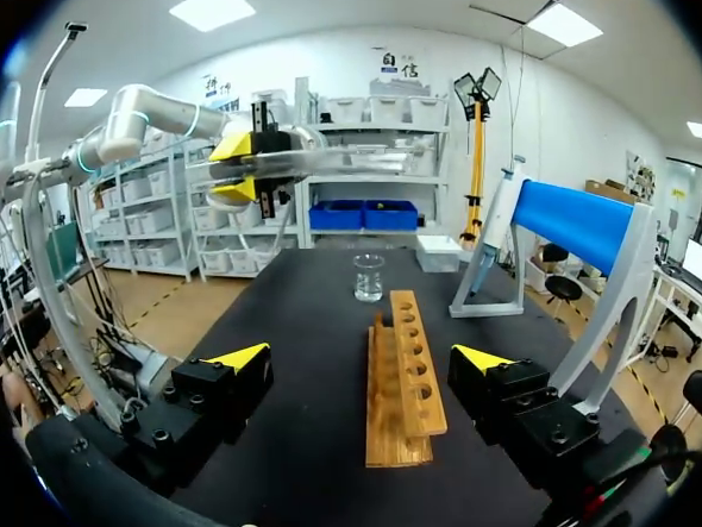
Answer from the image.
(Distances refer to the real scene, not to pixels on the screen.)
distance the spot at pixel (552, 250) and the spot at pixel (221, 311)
2.59 m
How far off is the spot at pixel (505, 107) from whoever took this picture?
1.86 m
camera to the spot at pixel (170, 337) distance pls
1.47 m
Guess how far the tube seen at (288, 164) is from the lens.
0.18 m
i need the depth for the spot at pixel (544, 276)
1.80 m
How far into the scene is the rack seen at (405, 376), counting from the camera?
0.22 m
